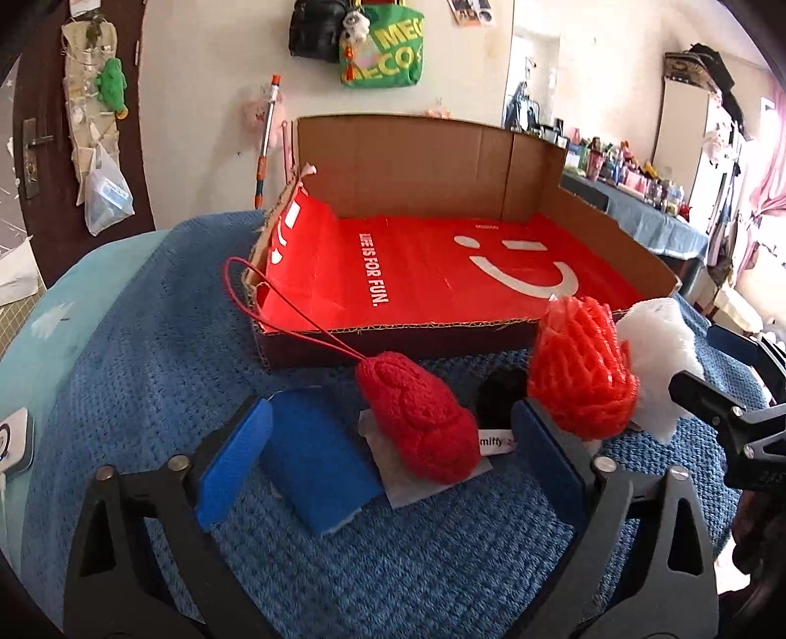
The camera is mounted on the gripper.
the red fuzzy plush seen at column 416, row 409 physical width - 3.5 centimeters.
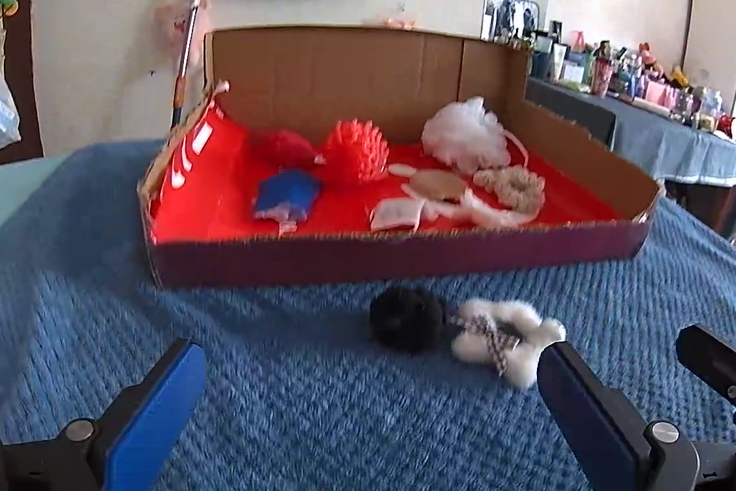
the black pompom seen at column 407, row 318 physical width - 3.6 centimeters.
